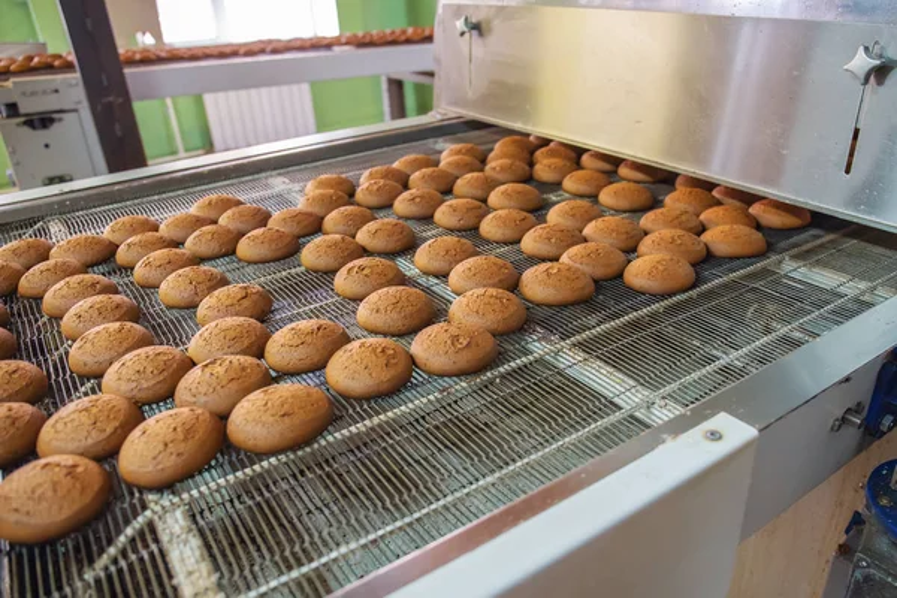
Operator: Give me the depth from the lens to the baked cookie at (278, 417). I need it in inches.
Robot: approximately 23.0 inches
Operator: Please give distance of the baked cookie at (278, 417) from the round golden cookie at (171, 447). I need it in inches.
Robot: approximately 2.7 inches
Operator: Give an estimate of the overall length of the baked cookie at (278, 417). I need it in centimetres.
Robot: approximately 7.0 centimetres
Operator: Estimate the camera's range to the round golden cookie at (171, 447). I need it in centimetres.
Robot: approximately 56.4 centimetres
